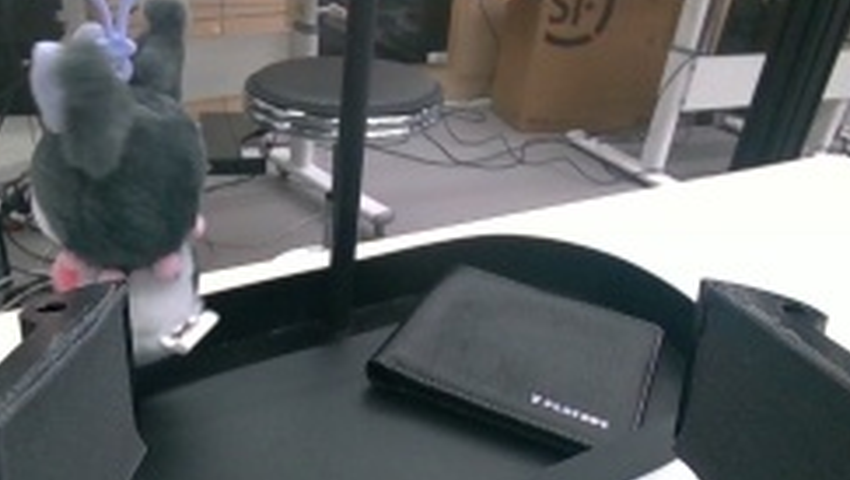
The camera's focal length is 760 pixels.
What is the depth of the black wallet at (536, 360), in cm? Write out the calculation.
True span ~ 10.8 cm
Edges: (407, 321), (648, 395)
Span in the image = sqrt((648 - 407)**2 + (395 - 321)**2) = 252 px
Distance = focal length * true span / span in the image = 760 * 10.8 / 252 = 32.6 cm
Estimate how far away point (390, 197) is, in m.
2.072
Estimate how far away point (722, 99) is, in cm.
216.4
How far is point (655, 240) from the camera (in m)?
0.487
